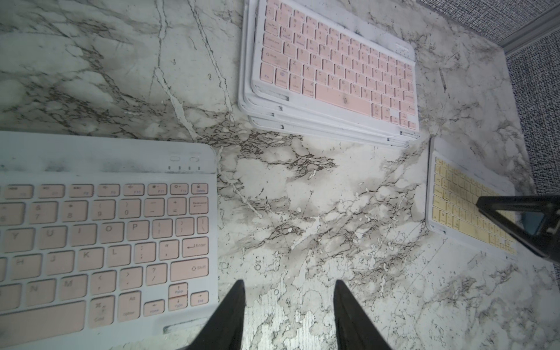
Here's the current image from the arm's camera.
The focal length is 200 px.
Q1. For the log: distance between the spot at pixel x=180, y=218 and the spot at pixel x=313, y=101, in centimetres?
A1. 17.3

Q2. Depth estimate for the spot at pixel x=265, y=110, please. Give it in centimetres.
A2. 20.4

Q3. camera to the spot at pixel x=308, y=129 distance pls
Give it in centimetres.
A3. 23.4

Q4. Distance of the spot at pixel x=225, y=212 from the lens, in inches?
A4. 7.4

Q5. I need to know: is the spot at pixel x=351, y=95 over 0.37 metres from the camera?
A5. No.

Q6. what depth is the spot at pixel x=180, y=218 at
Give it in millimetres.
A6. 169

